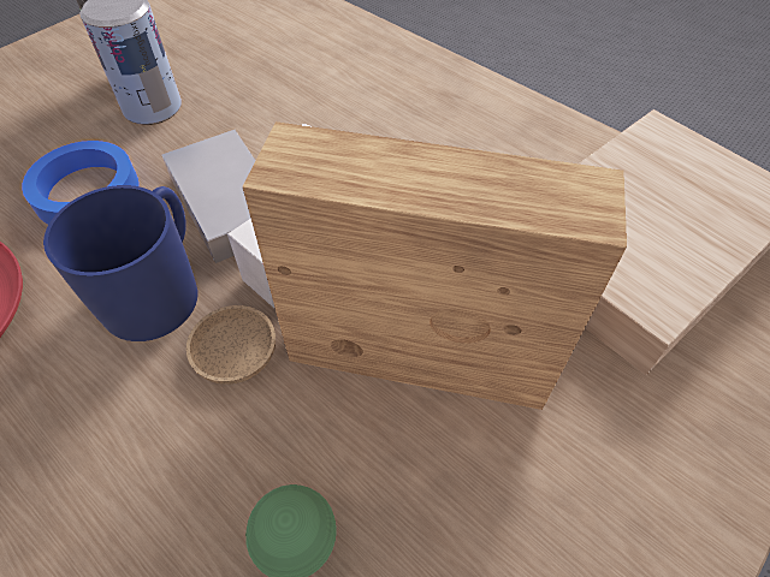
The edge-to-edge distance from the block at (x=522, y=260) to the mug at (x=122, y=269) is 3.7 in.
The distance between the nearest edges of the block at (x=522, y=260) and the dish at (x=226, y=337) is 0.4 in.
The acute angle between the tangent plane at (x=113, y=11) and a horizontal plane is 0 degrees.
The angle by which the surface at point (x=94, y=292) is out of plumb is 1 degree.
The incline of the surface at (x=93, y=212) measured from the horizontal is 89 degrees.
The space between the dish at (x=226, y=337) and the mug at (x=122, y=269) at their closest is 0.7 in.
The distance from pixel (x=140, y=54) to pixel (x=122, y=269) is 11.5 in.
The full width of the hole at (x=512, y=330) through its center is 0.5 in.
